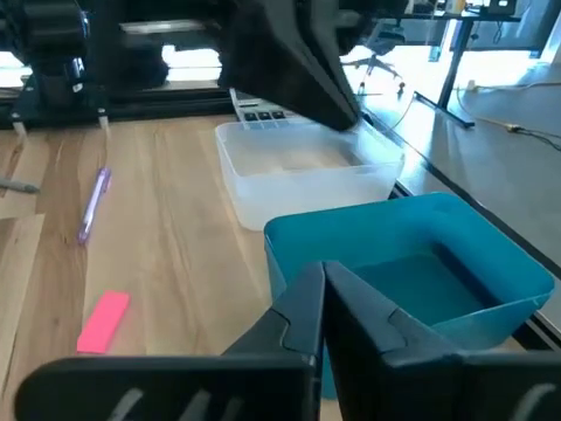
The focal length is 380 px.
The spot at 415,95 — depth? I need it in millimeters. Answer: 3349
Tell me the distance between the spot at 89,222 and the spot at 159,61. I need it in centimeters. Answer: 21.3
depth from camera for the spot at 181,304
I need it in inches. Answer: 11.9
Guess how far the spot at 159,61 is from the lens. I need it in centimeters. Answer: 22.4
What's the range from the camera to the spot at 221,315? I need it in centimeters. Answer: 29.7
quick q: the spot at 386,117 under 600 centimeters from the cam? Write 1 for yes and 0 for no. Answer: 1
